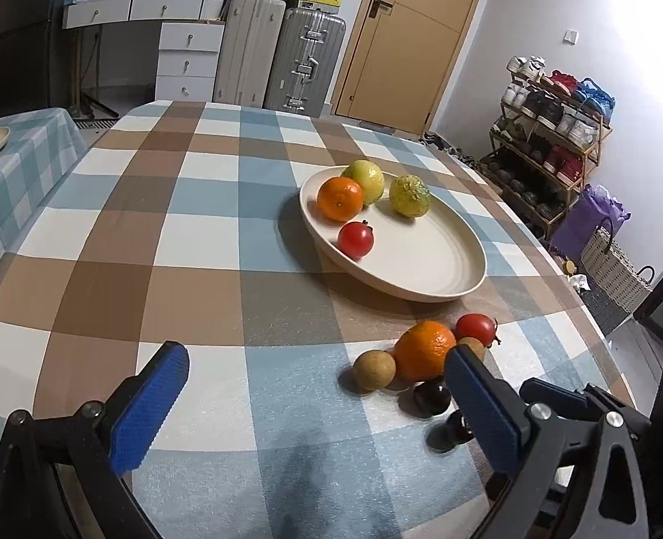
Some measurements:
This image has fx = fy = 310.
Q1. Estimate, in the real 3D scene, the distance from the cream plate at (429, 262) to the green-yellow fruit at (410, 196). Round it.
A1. 8 cm

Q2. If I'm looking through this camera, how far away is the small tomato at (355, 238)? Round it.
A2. 25 cm

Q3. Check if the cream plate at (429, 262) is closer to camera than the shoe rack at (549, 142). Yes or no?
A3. Yes

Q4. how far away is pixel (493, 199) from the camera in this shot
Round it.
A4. 52 cm

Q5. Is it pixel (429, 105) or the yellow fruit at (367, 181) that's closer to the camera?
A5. The yellow fruit at (367, 181)

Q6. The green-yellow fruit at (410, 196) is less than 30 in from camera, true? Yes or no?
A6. Yes

